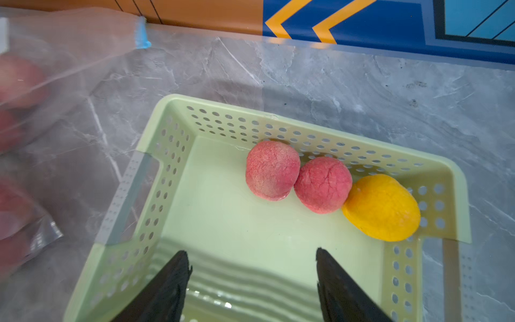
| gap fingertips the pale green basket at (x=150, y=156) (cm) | 14.6 |
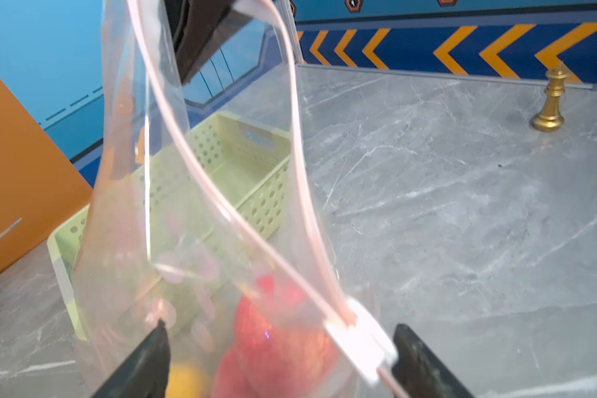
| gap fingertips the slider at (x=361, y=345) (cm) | 2.5 |
